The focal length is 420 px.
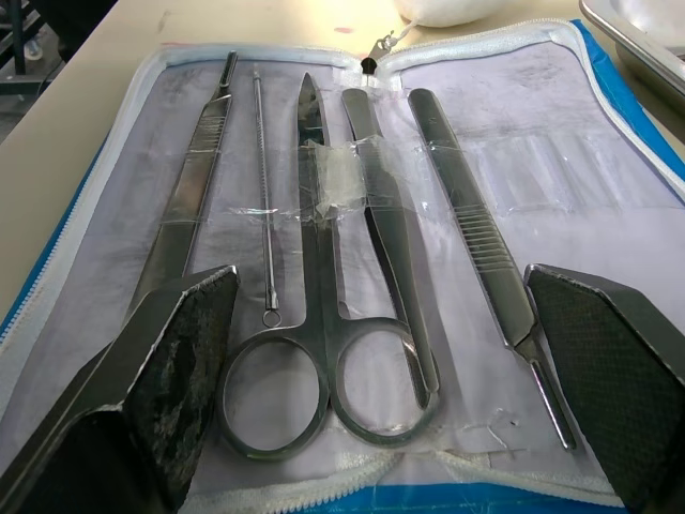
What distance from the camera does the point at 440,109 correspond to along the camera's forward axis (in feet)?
0.460

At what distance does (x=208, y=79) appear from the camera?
6.16 inches

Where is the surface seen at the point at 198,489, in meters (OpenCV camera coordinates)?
(-0.026, 0.042, 0.074)

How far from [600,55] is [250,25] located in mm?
154

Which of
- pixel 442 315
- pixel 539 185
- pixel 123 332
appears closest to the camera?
pixel 123 332

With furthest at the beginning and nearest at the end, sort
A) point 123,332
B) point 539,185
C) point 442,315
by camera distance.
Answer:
point 539,185, point 442,315, point 123,332

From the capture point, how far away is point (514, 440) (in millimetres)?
80

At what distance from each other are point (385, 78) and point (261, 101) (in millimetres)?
47

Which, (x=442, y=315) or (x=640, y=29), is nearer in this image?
(x=442, y=315)

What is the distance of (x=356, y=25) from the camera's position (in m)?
0.195

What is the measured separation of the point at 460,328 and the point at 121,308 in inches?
3.10

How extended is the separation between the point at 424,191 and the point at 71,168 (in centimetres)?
10.9

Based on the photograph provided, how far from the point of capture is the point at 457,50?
6.29 inches

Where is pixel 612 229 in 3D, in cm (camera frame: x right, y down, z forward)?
(6.9, -0.6, 10.7)

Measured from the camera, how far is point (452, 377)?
3.47 inches

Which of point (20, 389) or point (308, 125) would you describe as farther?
point (308, 125)

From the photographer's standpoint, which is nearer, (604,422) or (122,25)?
(604,422)

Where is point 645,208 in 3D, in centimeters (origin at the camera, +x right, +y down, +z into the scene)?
(8.0, -1.2, 11.0)

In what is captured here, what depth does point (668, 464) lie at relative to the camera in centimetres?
5.7

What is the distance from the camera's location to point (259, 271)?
4.12 inches

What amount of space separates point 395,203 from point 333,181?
0.019 m

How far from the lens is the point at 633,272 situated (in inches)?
3.90

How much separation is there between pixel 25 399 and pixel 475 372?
9.3cm
